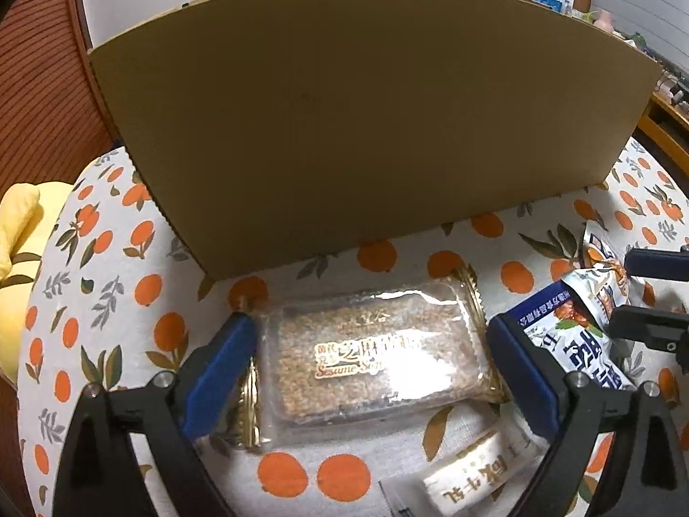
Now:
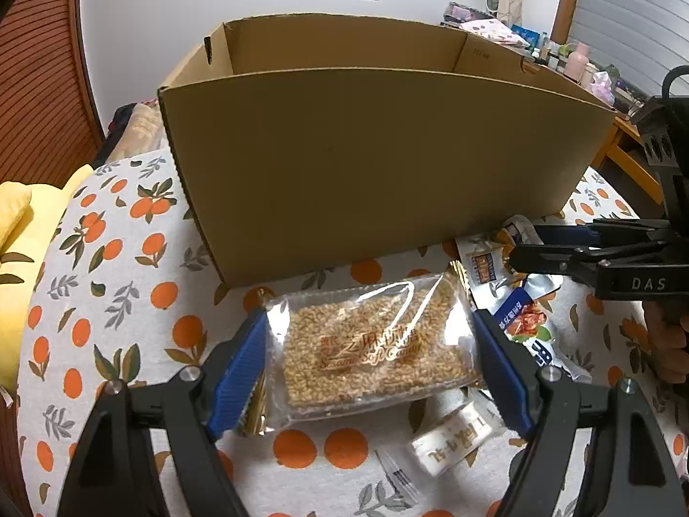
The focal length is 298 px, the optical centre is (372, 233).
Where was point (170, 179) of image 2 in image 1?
hidden
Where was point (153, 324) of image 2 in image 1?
[135, 323]
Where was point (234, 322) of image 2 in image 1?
[217, 322]
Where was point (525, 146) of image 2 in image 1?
[568, 97]
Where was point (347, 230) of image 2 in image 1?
[347, 205]
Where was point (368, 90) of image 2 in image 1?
[349, 9]
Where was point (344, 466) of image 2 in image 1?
[341, 497]
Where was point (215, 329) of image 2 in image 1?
[197, 329]
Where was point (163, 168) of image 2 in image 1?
hidden
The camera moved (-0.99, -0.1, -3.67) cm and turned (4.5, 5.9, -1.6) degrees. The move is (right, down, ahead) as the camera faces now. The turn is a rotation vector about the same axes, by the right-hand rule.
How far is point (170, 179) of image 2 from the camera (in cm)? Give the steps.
Match in image 1: hidden, so can't triangulate
Estimated depth ≈ 22.8 cm
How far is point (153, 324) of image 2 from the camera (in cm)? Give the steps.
Match in image 1: (135, 323)
Lens distortion: too large to triangulate
Estimated depth ≈ 13.7 cm
